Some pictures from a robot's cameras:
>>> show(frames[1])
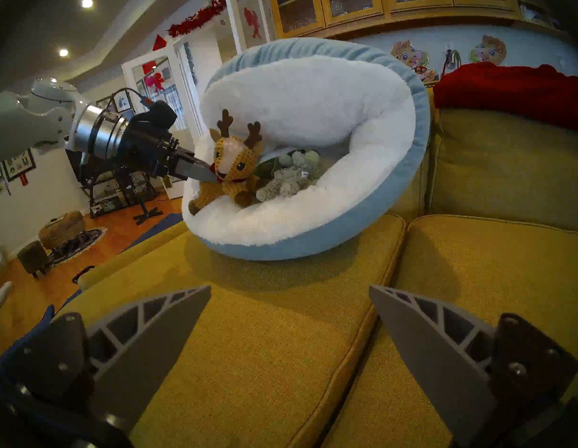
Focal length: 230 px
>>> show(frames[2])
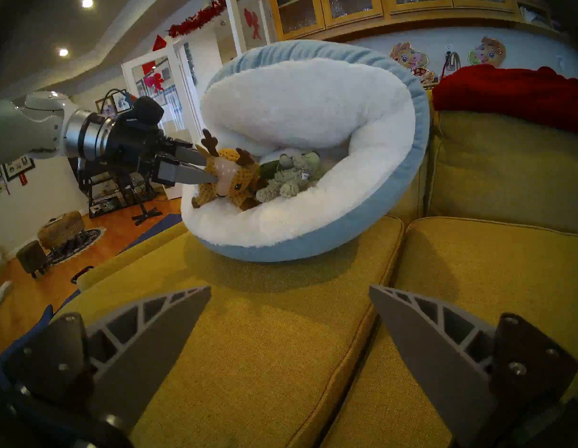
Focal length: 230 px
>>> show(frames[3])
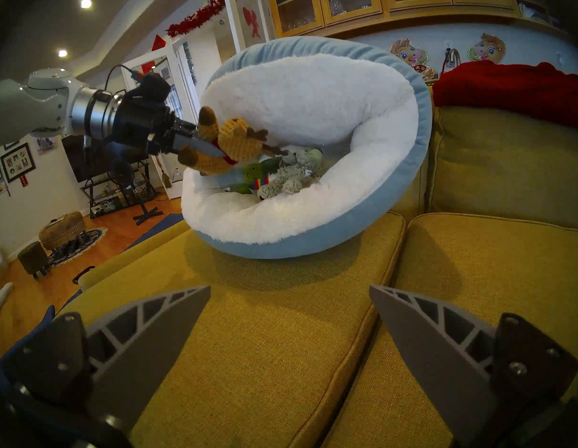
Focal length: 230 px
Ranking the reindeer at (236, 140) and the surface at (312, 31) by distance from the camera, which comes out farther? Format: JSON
{"value": "surface at (312, 31)"}

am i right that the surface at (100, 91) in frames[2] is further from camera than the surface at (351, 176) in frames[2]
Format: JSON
{"value": true}

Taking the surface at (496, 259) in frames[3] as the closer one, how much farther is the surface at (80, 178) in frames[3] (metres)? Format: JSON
{"value_m": 3.21}

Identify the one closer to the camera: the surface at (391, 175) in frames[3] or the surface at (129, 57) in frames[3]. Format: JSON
{"value": "surface at (391, 175) in frames[3]"}

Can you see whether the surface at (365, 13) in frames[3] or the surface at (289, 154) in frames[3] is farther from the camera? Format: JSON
{"value": "surface at (365, 13) in frames[3]"}

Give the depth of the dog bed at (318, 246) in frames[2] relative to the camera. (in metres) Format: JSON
{"value_m": 0.32}

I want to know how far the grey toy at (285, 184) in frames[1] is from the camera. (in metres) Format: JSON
{"value_m": 0.36}

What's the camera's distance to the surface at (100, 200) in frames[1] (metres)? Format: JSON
{"value_m": 3.70}

